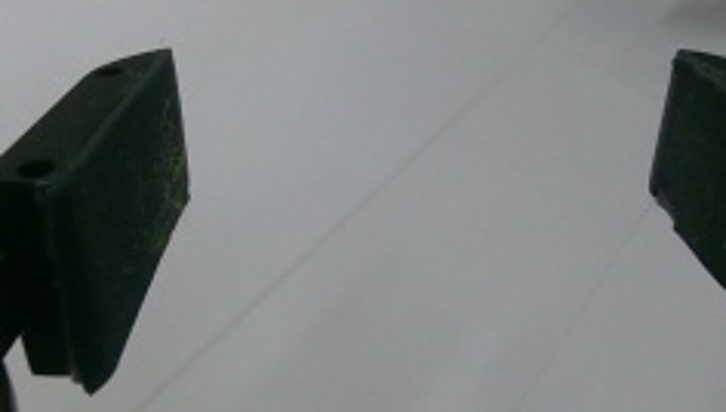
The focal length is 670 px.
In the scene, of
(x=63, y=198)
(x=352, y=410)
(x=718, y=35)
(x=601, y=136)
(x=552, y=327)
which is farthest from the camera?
(x=718, y=35)

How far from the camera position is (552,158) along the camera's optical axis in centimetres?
29.2

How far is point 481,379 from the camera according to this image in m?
0.223

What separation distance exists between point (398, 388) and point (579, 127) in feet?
0.515

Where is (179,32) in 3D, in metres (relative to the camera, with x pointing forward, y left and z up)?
(0.343, 0.095, 0.091)

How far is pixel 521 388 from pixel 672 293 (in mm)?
73

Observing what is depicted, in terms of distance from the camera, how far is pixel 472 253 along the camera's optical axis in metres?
0.257

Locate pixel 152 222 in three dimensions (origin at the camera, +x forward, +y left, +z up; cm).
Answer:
(9.8, 3.1, -0.2)

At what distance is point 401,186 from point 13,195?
0.213 m

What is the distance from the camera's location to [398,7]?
367 millimetres

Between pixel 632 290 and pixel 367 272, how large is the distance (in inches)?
3.87

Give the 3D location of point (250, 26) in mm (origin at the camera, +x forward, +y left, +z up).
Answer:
(349, 59, 96)

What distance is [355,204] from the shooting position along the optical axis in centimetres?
27.1

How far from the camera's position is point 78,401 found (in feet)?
0.702

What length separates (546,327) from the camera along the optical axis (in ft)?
0.776

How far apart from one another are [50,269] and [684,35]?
1.214 feet

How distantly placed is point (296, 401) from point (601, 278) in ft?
0.395

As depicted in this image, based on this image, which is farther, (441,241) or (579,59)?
(579,59)

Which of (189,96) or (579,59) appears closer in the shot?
(189,96)

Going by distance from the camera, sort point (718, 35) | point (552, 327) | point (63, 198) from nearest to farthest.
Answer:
point (63, 198), point (552, 327), point (718, 35)

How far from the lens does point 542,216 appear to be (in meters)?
0.269

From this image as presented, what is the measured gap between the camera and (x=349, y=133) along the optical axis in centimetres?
29.8

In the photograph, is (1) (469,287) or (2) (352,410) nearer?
(2) (352,410)
